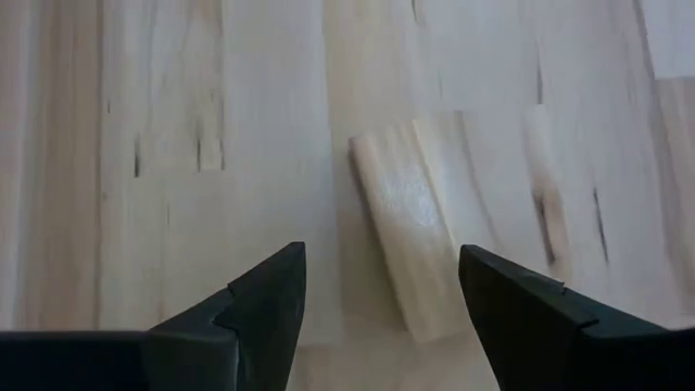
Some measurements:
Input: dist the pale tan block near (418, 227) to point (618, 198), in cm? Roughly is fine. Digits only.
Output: 8
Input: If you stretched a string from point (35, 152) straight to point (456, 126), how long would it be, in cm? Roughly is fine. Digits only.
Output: 18
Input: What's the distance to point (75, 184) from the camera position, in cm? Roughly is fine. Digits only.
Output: 15
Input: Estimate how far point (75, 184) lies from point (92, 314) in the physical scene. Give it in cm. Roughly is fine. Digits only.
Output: 5
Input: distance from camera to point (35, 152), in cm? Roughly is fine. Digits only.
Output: 15
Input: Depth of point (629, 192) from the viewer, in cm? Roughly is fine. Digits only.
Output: 14
